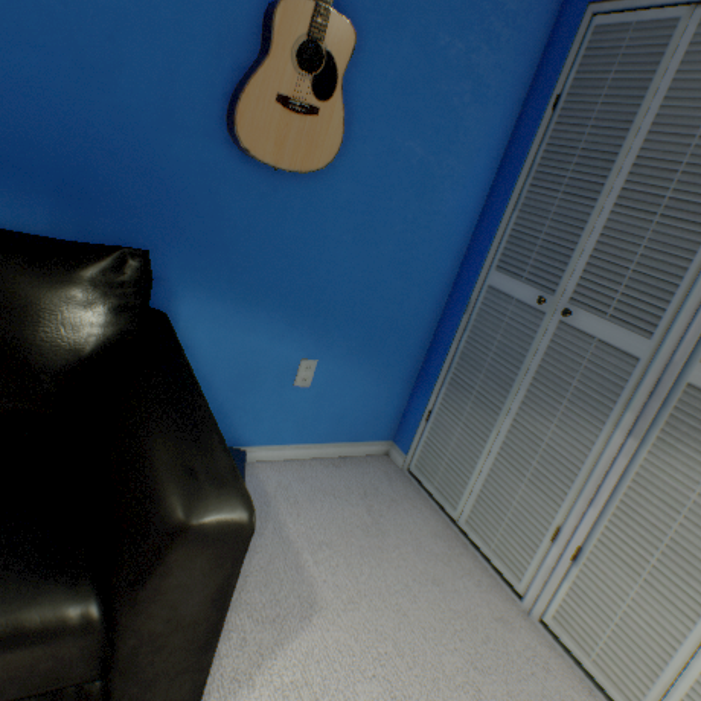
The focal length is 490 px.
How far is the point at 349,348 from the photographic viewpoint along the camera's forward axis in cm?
214

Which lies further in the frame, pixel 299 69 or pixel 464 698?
pixel 464 698

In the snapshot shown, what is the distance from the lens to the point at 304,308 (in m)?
1.93

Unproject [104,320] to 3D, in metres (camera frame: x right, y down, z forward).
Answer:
(-0.62, -0.08, 1.18)

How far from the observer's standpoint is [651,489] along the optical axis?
1.59 meters

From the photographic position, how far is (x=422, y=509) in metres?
2.27

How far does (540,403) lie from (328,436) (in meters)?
0.94

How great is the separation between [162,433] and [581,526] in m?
1.44

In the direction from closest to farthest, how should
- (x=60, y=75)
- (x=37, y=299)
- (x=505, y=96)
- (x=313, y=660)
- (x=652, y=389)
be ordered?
(x=37, y=299), (x=60, y=75), (x=313, y=660), (x=652, y=389), (x=505, y=96)

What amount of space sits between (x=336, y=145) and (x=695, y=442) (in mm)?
1386

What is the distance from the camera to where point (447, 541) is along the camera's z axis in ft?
6.99

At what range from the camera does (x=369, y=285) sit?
2.04 meters

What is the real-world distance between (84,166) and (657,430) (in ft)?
6.15

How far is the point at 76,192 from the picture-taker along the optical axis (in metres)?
1.35

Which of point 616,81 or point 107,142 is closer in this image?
point 107,142

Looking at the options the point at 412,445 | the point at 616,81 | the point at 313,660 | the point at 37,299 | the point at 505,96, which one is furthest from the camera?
the point at 412,445

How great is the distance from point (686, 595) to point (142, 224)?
1925 mm

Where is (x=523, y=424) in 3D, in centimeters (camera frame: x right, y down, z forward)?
(65, 27, 195)

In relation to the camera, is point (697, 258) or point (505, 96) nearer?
point (697, 258)

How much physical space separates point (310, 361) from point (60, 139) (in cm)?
120

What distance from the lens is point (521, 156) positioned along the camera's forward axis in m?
1.98

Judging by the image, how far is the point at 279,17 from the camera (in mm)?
1306

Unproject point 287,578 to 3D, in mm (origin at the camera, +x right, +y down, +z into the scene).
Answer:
(-219, 748, 1684)
